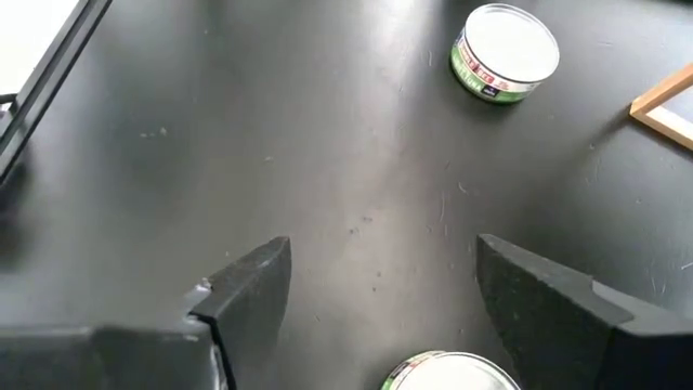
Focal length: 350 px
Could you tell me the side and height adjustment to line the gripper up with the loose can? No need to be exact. Right: 2 inches, then down: 4 inches
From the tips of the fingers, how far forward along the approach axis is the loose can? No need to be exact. 2 inches
